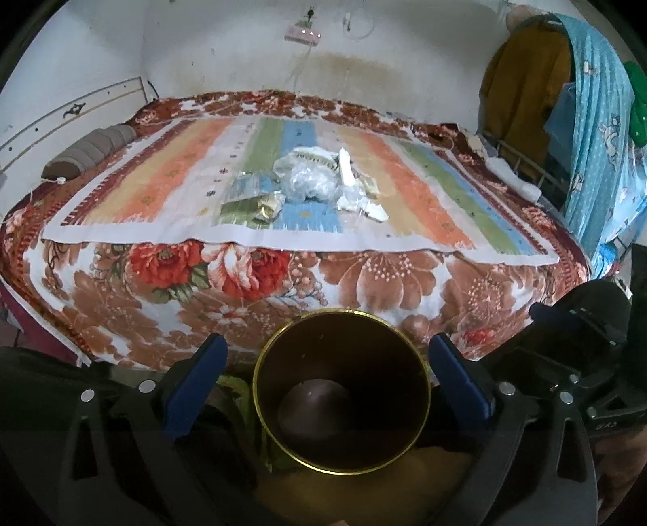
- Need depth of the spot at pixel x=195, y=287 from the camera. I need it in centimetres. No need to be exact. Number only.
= 33
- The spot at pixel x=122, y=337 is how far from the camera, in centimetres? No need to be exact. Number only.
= 40
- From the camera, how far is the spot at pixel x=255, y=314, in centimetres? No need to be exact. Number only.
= 38
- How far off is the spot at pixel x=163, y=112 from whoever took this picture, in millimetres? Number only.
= 871
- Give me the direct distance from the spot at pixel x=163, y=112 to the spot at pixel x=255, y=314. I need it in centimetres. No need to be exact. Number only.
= 122
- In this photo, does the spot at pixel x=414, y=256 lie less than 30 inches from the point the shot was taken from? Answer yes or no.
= Yes
